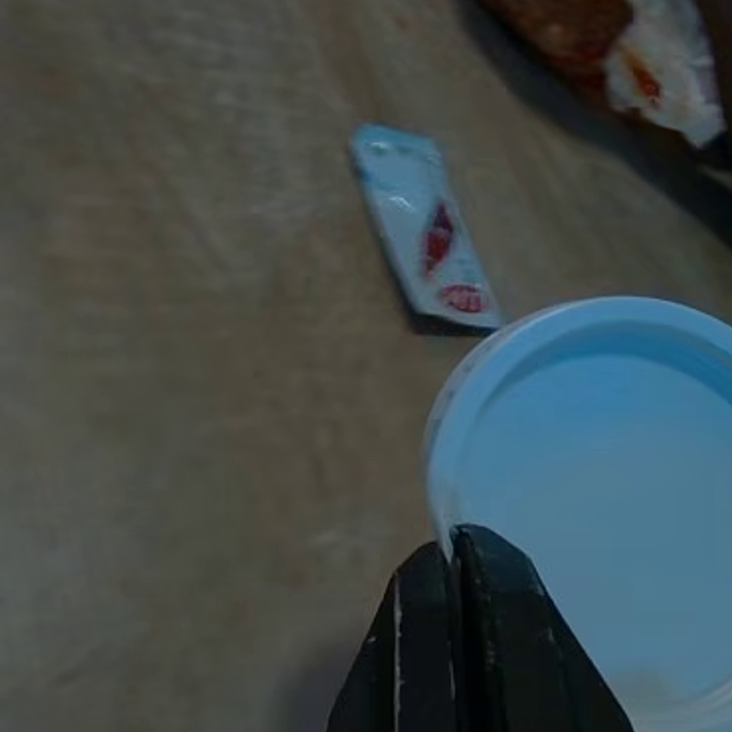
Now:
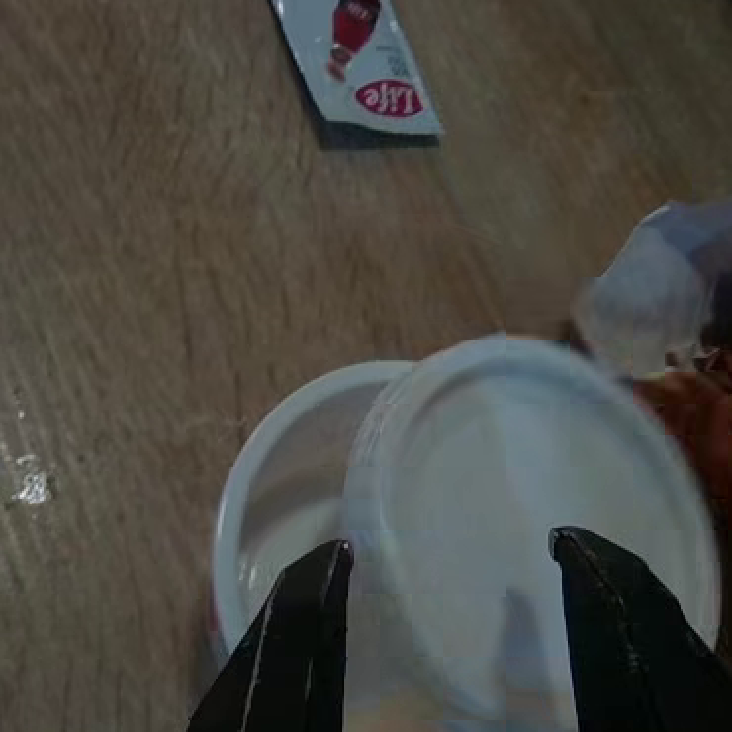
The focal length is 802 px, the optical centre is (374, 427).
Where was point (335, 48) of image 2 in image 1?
[426, 259]
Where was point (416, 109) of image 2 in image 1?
[482, 308]
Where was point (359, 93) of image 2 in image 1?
[442, 294]
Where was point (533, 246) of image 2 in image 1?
hidden
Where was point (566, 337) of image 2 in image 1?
hidden
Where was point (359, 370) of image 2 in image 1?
hidden
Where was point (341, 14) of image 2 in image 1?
[429, 234]
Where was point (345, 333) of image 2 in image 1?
hidden
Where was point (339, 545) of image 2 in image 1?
on the gripper
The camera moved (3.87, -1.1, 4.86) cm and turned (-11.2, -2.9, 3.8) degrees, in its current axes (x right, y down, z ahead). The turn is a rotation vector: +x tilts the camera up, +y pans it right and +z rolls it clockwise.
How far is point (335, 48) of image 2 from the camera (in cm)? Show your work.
Match in image 1: (426, 259)
Lens distortion: small
With the camera's turn undone = (426, 259) rotated by (11.2, 2.9, -3.8) degrees = (454, 80)
Parallax in x = 454 - 335 = 119 px
Pixels from centre = 454 - 374 = 80 px
Depth = (focal length × move right - pixels from centre × move ahead) / parallax = (802 × 3.87 - 80 × 4.86) / 119 = (3103.74 - 388.8) / 119 = 2714.94 / 119 = 22.8 cm
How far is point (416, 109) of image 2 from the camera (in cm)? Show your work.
Match in image 1: (482, 308)
Lens distortion: small
With the camera's turn undone = (482, 308) rotated by (11.2, 2.9, -3.8) degrees = (516, 130)
Parallax in x = 516 - 416 = 100 px
Pixels from centre = 516 - 374 = 142 px
Depth = (focal length × move right - pixels from centre × move ahead) / parallax = (802 × 3.87 - 142 × 4.86) / 100 = (3103.74 - 690.12) / 100 = 2413.62 / 100 = 24.1 cm
